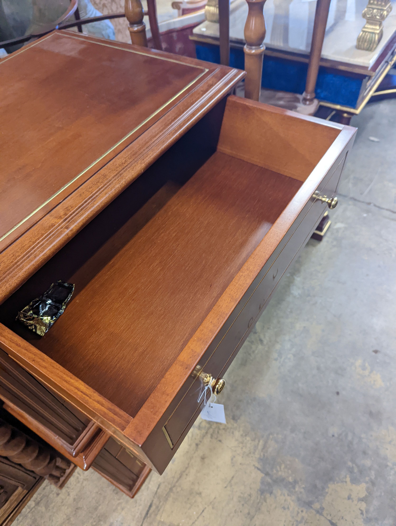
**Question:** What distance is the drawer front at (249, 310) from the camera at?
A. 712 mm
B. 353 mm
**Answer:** A.

